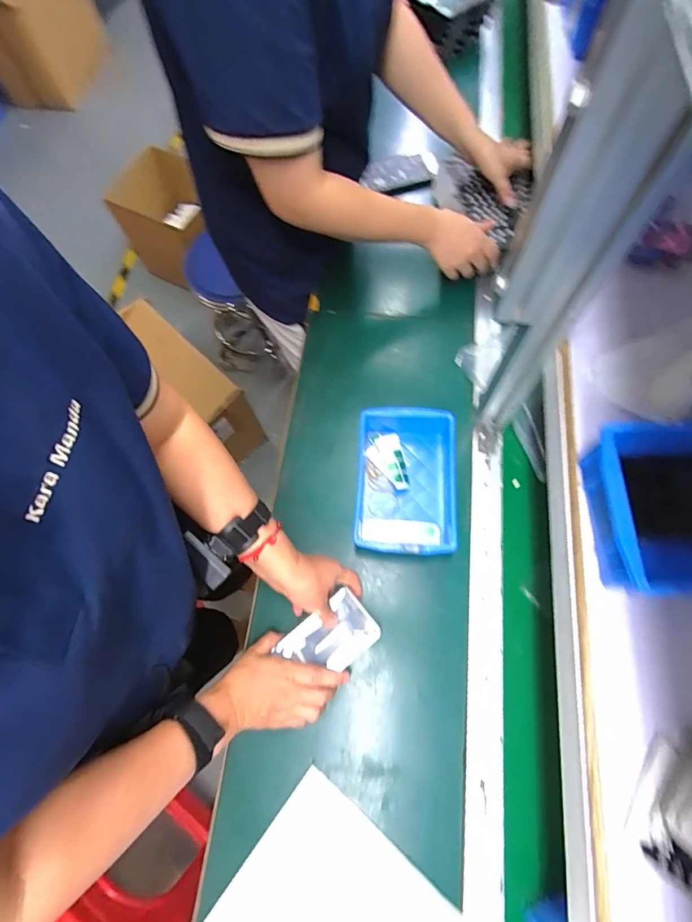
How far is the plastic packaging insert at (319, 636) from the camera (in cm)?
52.8
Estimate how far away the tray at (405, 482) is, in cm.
60.0
